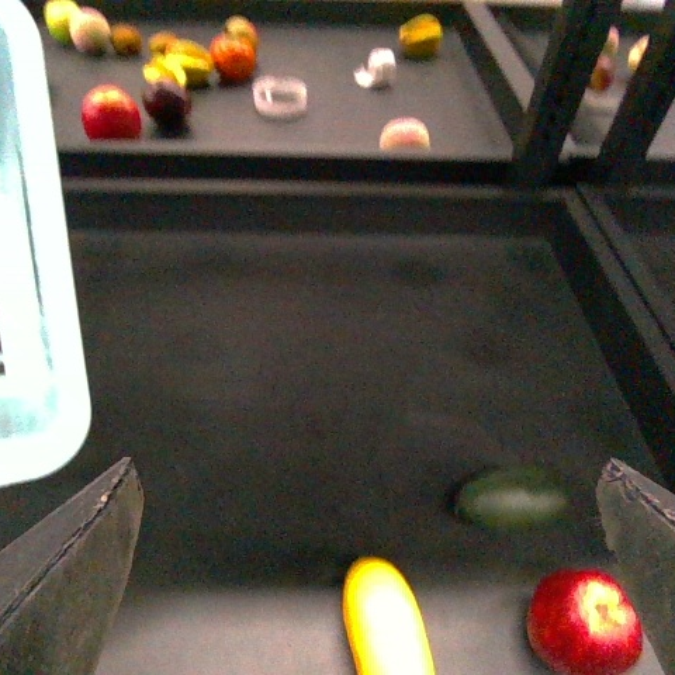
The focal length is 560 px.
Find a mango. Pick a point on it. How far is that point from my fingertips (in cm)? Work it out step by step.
Where the fingertips would meet: pixel (354, 469), depth ≈ 10.0 cm
Mango: pixel (383, 619), depth ≈ 39.9 cm
Ahead = object depth - fingertip depth = 39.9 - 10.0 = 29.9 cm
Right of the fingertips ≈ 4.4 cm
Down from the fingertips ≈ 17.5 cm
Distance = √(ahead² + right² + down²) = √(29.9² + 4.4² + 17.5²) = 34.9 cm
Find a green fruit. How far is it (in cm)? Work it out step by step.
Location: (509, 495)
Opposite edges: (456, 497), (568, 497)
Span in the image = 568 - 456 = 112 px
True span ≈ 9.6 cm
Depth = focal length × true span / span in the image = 560 × 9.6 / 112 = 48.0 cm
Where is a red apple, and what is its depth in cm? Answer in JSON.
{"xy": [584, 622], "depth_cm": 39.6}
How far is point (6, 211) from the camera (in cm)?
42.1
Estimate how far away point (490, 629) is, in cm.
44.6
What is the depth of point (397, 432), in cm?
57.2
